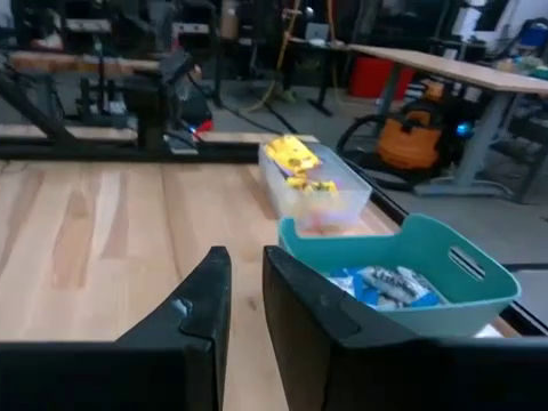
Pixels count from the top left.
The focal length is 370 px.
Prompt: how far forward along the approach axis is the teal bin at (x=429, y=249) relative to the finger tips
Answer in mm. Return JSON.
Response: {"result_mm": 287}

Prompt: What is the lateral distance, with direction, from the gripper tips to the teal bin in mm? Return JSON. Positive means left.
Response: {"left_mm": -232}

